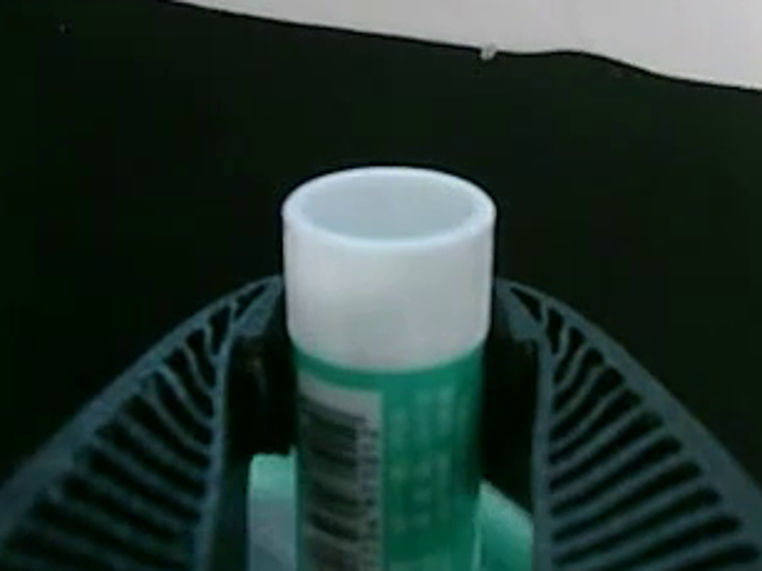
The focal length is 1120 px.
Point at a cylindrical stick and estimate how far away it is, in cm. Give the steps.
Location: (385, 482)
Endpoints: (294, 449), (477, 449)
Span in pixels = 477 − 294 = 183 px
Physical span ≈ 2.0 cm
Distance = focal length × physical span / span in pixels = 1120 × 2.0 / 183 = 12.2 cm
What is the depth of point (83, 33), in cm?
57.6
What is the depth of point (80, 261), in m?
0.465
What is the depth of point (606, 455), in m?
0.102
